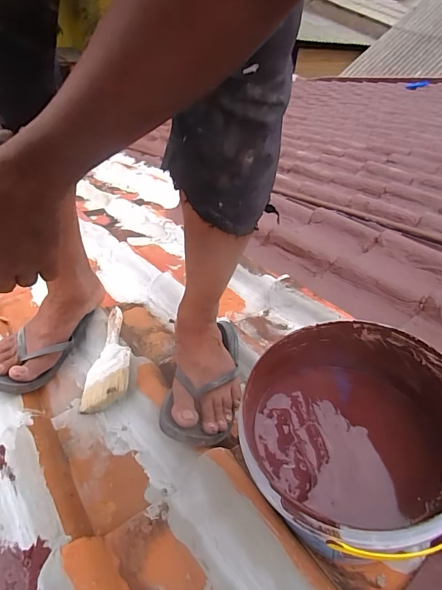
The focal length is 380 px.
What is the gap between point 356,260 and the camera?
3.301ft

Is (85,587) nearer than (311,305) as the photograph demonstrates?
Yes

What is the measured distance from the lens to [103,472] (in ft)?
1.700

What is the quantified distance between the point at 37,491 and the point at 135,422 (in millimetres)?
156

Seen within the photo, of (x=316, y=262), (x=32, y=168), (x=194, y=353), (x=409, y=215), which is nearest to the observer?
(x=32, y=168)

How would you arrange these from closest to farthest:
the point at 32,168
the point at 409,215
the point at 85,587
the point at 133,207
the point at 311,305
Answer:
the point at 32,168
the point at 85,587
the point at 311,305
the point at 409,215
the point at 133,207

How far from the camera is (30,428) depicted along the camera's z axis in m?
0.543

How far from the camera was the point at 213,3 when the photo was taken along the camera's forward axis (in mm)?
256

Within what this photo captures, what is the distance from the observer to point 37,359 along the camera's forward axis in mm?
654

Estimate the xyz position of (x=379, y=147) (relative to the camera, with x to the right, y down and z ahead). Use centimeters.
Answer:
(81.6, -75.7, 199.4)

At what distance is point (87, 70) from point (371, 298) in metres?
0.705

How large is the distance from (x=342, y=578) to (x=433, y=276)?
695mm

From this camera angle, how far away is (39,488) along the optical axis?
0.463 m

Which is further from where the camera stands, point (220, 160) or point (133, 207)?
point (133, 207)

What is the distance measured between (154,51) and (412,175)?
4.902ft

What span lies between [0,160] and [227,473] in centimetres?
39.9

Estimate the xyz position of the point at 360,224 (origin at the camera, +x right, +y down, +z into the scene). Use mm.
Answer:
(406, -203, 1110)

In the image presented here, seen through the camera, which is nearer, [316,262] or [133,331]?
[133,331]

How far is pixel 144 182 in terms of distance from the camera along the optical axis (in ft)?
5.232

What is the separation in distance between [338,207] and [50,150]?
109.3 cm

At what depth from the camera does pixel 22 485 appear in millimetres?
472

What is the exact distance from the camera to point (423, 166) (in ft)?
5.377

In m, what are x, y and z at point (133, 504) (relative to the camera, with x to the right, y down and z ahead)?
(-0.112, 0.270, 0.478)
